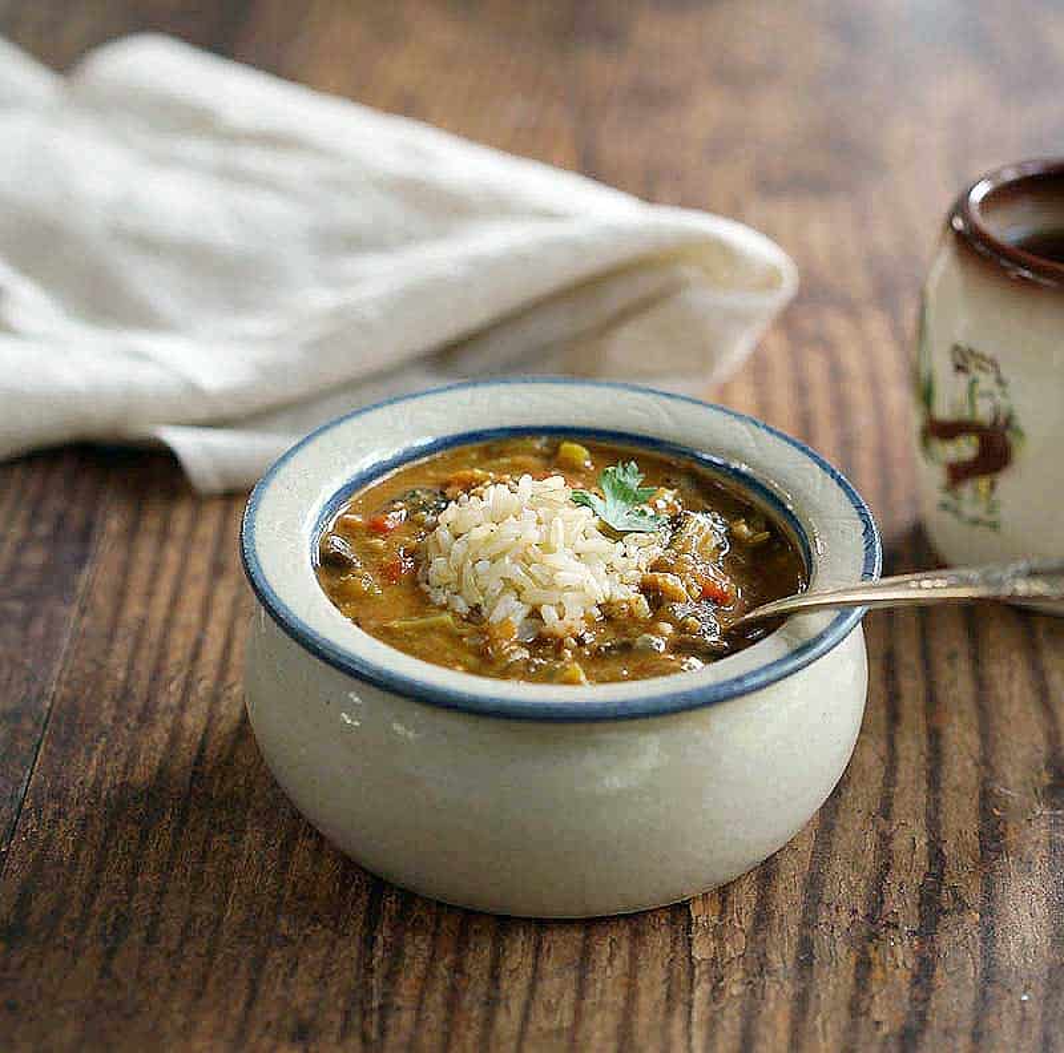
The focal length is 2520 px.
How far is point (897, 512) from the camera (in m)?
0.695
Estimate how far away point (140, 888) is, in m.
0.543
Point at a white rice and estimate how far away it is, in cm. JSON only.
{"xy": [532, 560], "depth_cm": 54.0}
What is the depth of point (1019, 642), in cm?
64.2
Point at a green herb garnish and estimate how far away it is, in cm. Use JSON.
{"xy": [623, 500], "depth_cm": 57.2}
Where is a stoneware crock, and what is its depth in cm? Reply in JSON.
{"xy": [551, 746], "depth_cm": 50.5}
